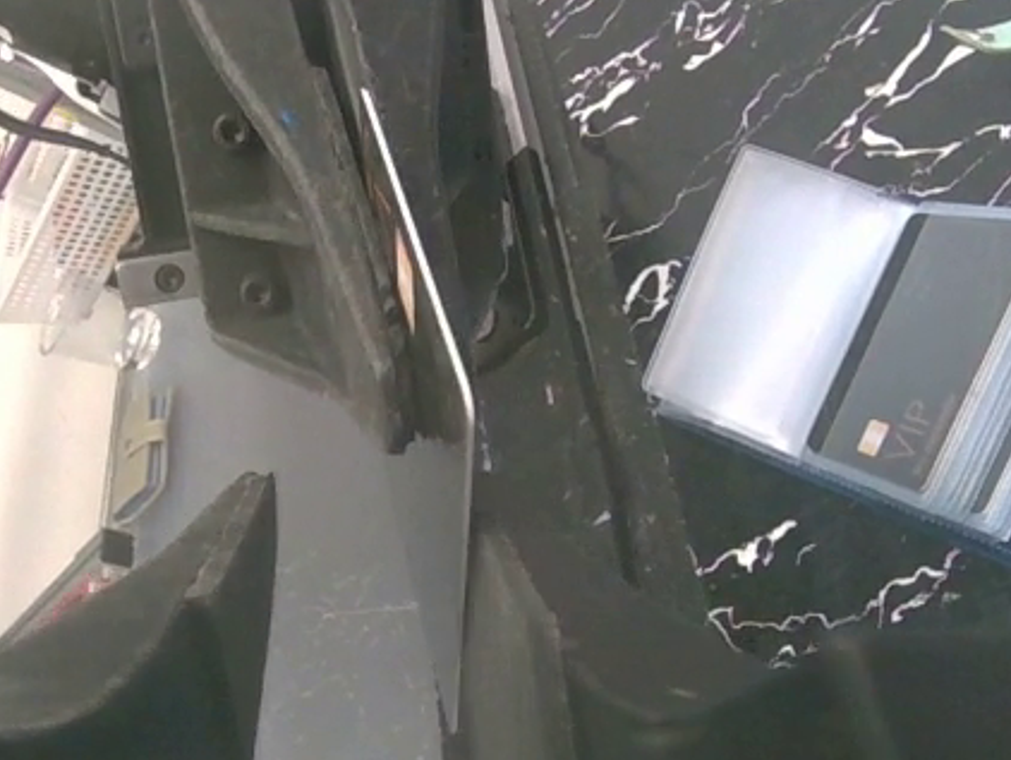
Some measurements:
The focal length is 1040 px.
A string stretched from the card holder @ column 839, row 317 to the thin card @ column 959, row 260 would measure 4.5 cm.
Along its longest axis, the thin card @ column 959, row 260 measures 8.7 cm.
